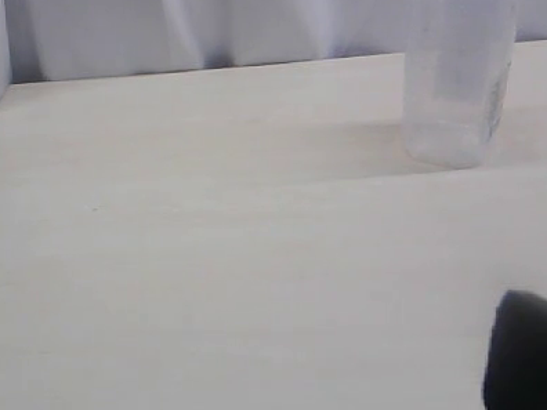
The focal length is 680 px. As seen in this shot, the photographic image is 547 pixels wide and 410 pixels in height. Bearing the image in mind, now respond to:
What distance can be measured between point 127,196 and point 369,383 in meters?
0.232

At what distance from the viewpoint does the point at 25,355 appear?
0.367m

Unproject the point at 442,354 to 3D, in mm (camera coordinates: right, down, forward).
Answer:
(85, 76, 357)

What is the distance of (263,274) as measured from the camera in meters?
0.413

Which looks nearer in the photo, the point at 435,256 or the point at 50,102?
the point at 435,256

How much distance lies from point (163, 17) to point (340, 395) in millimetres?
421

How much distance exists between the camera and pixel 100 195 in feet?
1.621

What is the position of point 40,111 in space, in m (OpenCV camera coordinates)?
(-0.215, -0.087, 0.614)

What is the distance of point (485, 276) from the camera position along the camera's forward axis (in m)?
0.403

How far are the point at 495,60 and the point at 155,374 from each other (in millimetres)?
295

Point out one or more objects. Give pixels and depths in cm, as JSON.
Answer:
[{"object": "tumbler", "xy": [460, 33], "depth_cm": 44.6}]

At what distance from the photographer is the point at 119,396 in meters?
0.342

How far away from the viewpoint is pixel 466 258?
16.40 inches

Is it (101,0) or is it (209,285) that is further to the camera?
(101,0)

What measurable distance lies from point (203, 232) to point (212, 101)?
0.197 m

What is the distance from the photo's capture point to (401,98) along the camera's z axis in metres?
0.593

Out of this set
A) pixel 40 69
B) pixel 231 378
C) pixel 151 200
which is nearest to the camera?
pixel 231 378

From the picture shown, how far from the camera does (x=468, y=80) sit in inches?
18.23
